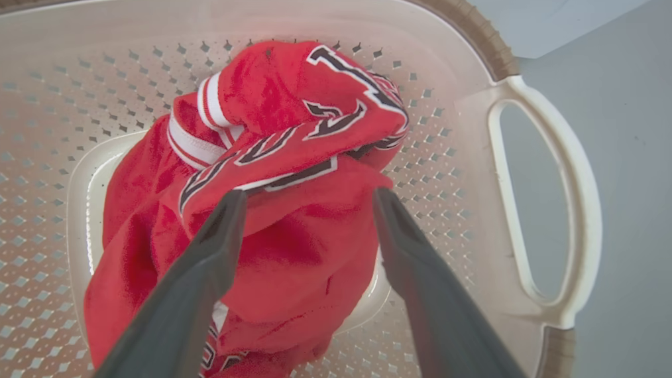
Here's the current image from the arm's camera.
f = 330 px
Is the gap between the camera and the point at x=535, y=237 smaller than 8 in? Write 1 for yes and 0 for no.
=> 0
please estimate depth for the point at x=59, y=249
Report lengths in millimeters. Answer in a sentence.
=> The depth of the point at x=59, y=249 is 214 mm.
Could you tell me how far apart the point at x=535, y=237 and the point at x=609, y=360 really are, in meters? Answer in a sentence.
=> Measured in 3D, the distance from the point at x=535, y=237 to the point at x=609, y=360 is 0.157 m.
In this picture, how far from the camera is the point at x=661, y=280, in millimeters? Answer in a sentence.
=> Along the camera's viewing axis, the point at x=661, y=280 is 373 mm out.
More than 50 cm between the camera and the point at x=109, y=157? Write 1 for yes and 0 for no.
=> 0
